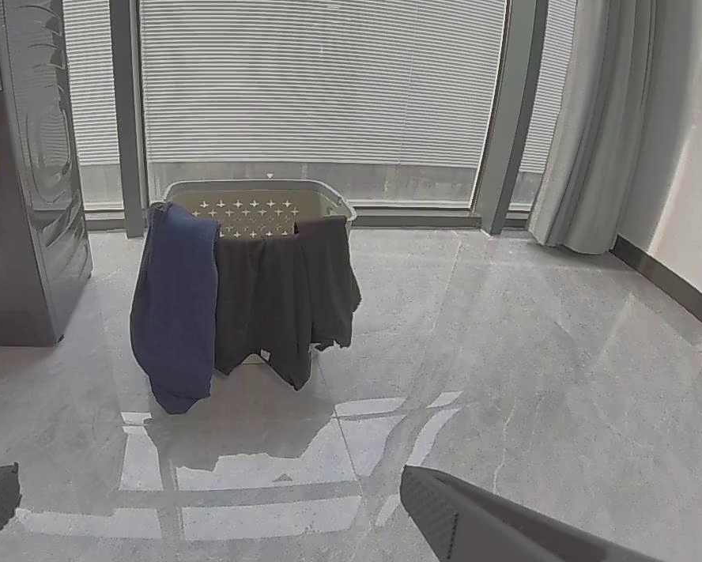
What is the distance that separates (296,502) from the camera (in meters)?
0.65

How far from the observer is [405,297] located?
1.30m

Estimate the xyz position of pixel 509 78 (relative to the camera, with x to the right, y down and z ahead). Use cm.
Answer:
(69.1, -79.8, 163.4)

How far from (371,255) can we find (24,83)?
1.20m

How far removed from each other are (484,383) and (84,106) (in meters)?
1.51

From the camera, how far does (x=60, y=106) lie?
75.9 centimetres

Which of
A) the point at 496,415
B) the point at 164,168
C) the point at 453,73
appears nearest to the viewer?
the point at 496,415

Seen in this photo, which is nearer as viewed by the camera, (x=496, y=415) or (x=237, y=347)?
(x=237, y=347)

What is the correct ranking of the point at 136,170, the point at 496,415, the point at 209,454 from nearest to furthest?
the point at 209,454 → the point at 496,415 → the point at 136,170

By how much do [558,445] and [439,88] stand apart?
1.34 meters

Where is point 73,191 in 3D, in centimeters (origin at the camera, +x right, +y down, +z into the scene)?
(-70.7, -23.9, 89.2)

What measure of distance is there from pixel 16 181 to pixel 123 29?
2.365 feet

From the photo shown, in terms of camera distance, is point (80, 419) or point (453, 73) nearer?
point (80, 419)

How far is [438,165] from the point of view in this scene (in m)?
1.81

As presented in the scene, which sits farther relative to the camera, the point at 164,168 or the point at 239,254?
the point at 164,168

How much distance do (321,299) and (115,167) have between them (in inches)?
41.41

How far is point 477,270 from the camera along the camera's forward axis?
5.072 ft

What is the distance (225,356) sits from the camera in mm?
790

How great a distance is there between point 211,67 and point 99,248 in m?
0.77

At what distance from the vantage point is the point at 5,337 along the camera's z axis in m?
0.73

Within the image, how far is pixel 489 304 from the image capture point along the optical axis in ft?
4.43

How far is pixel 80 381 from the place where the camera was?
0.74 metres

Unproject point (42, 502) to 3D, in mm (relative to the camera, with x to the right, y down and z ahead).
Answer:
(-472, 384, 498)
